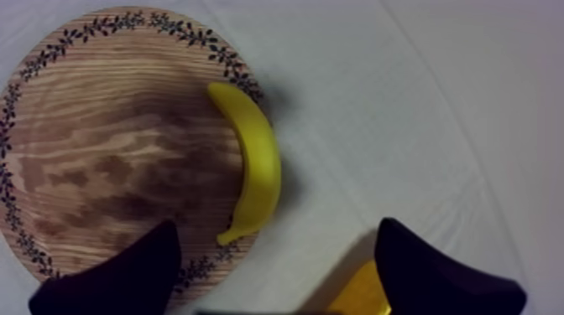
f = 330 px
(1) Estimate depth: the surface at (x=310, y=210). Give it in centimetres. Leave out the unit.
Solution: 33.4
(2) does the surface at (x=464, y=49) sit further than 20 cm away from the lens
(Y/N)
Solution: Y
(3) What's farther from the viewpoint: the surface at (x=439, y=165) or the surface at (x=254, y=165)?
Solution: surface at (x=439, y=165)
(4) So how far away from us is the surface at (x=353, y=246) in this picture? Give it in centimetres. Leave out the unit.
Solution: 34.7
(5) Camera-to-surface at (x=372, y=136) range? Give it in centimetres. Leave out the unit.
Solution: 36.3
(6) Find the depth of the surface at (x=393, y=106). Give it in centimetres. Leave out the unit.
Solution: 37.6
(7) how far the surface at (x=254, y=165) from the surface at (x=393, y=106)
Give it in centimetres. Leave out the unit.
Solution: 19.3
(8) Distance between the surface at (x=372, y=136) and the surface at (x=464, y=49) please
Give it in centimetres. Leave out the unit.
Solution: 17.0
